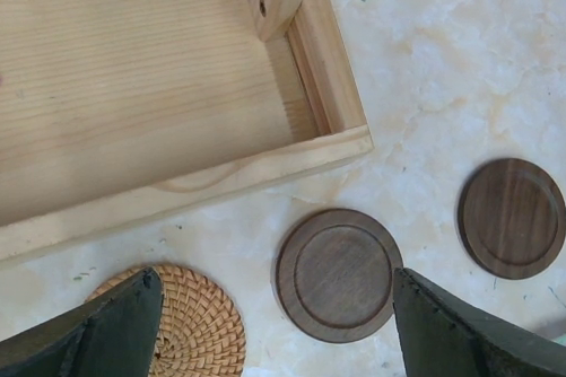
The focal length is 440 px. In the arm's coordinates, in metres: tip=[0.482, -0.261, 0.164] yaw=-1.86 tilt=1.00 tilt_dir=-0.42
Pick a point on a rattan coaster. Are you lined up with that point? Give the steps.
Rattan coaster: at (197, 364)
Going straight down, the gripper lands at: (239, 279)
Error right in the picture ≈ -0.026 m
Error up in the picture ≈ -0.052 m
Picture right, in the arm's axes = (cos(yaw), sin(yaw)) = (cos(-1.86), sin(-1.86)) = (-0.285, -0.958)
Picture up, in the arm's axes = (-sin(yaw), cos(yaw)) = (0.958, -0.285)
Move = error right × picture right + error up × picture up = -0.026 × (-0.285, -0.958) + (-0.052) × (0.958, -0.285) = (-0.042, 0.040) m
Goal = tip + move = (0.482, -0.261) + (-0.042, 0.040) = (0.440, -0.221) m
Length of the move = √((-0.042)² + 0.040²) = 0.058 m
Lined up (within 0.02 m)? 0.058 ≥ 0.02, so no
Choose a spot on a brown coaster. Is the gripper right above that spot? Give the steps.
Brown coaster: at (338, 262)
Going straight down, the gripper lands at: (239, 279)
Error right in the picture ≈ 0.066 m
Error up in the picture ≈ 0.011 m
Picture right, in the arm's axes = (cos(yaw), sin(yaw)) = (cos(-1.86), sin(-1.86)) = (-0.285, -0.958)
Picture up, in the arm's axes = (-sin(yaw), cos(yaw)) = (0.958, -0.285)
Move = error right × picture right + error up × picture up = 0.066 × (-0.285, -0.958) + 0.011 × (0.958, -0.285) = (-0.008, -0.066) m
Goal = tip + move = (0.482, -0.261) + (-0.008, -0.066) = (0.474, -0.327) m
Length of the move = √((-0.008)² + (-0.066)²) = 0.066 m
Lined up (within 0.02 m)? 0.066 ≥ 0.02, so no
